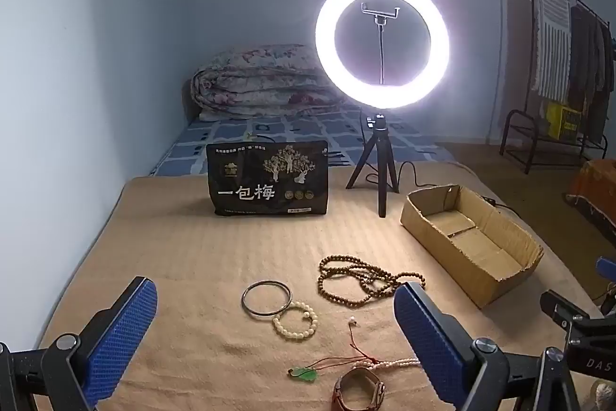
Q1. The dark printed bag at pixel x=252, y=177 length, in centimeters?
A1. It comes to about 23.4 centimeters.

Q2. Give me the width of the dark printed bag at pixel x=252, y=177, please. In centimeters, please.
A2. That'd be about 14.3 centimeters.

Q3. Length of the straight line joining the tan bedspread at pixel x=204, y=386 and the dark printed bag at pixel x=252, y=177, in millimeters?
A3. Approximately 387 millimeters.

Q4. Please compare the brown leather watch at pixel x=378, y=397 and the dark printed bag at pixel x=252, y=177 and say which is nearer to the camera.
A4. That's the brown leather watch.

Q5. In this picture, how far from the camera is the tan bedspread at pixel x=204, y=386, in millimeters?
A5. It's about 284 millimeters away.

